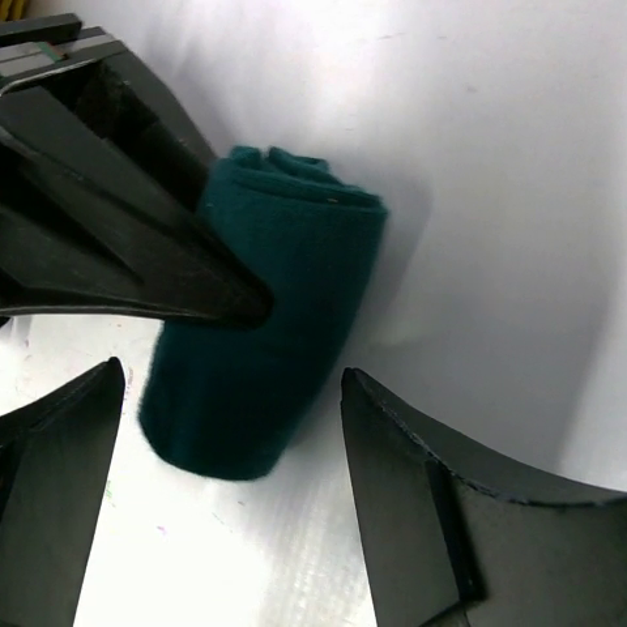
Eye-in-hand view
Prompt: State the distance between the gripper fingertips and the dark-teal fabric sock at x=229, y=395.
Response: 8 millimeters

